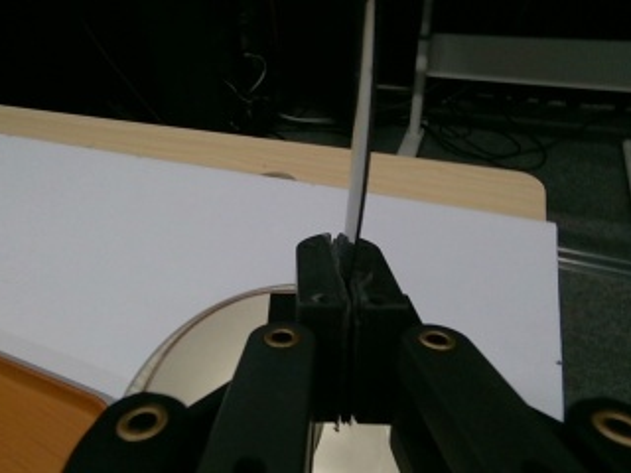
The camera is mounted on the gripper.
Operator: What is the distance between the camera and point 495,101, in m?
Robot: 1.840m
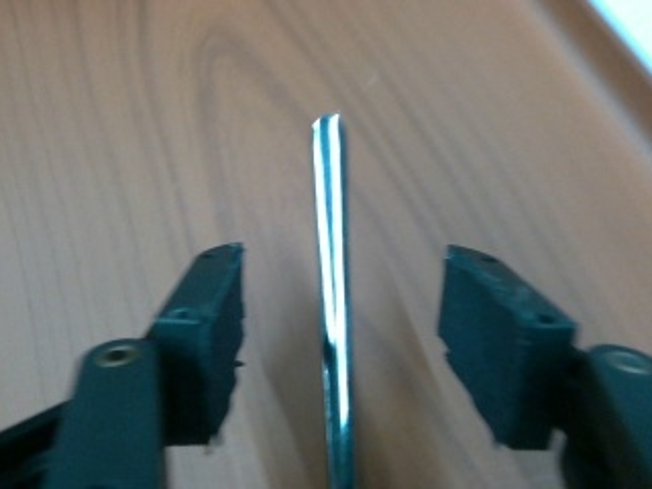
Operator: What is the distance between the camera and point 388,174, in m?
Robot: 0.141m
